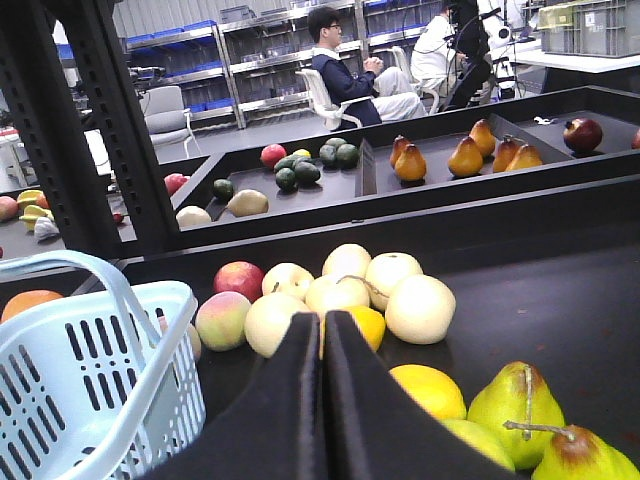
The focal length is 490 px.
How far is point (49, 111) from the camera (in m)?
0.825
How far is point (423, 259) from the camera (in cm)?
80.4
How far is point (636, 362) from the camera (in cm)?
49.9
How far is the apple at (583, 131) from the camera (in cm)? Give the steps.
Physical size ~ 7.5 cm
Edges: (583, 118), (583, 152)
Size in pixels = 152 - 118 = 34 px
Distance = focal length * physical size / size in pixels = 490 * 7.5 / 34 = 108.1 cm
